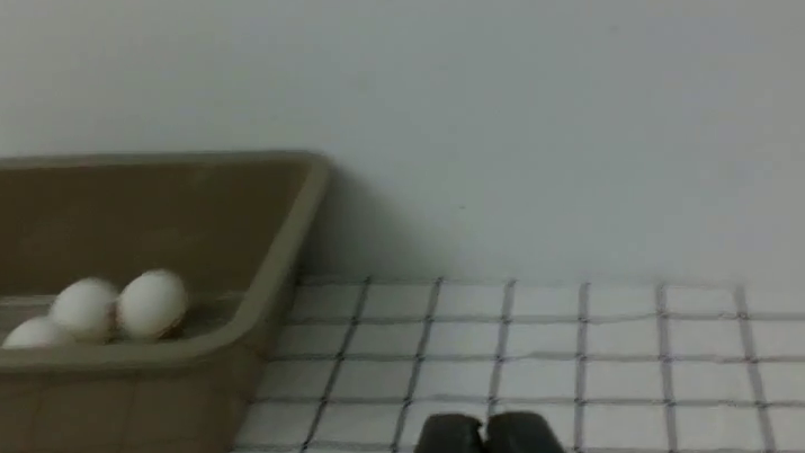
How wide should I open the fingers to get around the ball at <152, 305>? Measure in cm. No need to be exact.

5 cm.

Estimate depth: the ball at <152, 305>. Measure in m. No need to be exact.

0.62 m.

